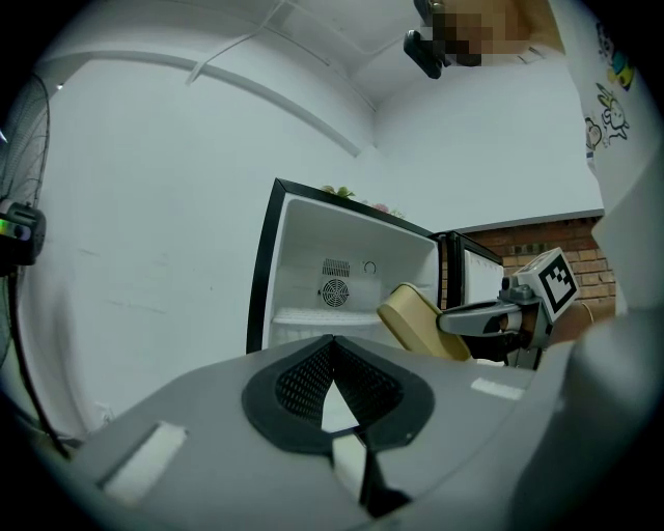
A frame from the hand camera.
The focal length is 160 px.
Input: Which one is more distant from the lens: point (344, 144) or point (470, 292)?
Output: point (344, 144)
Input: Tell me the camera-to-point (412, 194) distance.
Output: 0.898 meters
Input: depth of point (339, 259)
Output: 0.476 meters
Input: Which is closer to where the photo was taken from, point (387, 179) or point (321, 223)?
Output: point (321, 223)
